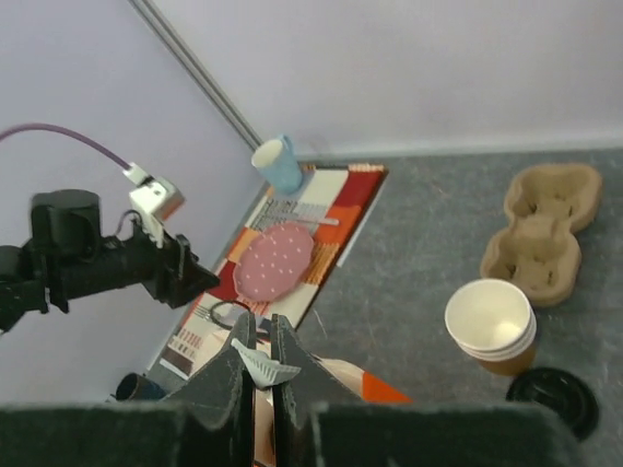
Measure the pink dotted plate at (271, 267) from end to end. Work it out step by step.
Physical size ≈ 19.1 cm
Endpoints: (246, 298), (303, 226)
Apparent size = sqrt((303 - 246)^2 + (298 - 226)^2) = 92 px
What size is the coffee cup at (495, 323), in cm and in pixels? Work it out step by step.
Physical size ≈ 11.6 cm
Endpoints: (460, 288), (532, 360)
Apparent size = sqrt((532 - 460)^2 + (360 - 288)^2) = 102 px
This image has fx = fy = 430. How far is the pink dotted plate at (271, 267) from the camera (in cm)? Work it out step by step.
Distance = focal length * physical size / apparent size = 430 * 19.1 / 92 = 89.3 cm
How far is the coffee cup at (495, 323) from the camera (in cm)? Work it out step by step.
Distance = focal length * physical size / apparent size = 430 * 11.6 / 102 = 48.9 cm
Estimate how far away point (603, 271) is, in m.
0.539
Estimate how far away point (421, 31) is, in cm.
65.9
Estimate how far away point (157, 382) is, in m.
0.918
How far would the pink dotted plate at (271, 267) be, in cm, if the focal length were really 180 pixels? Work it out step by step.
Distance = focal length * physical size / apparent size = 180 * 19.1 / 92 = 37.4 cm
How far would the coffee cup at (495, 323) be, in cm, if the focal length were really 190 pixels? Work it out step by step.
Distance = focal length * physical size / apparent size = 190 * 11.6 / 102 = 21.6 cm
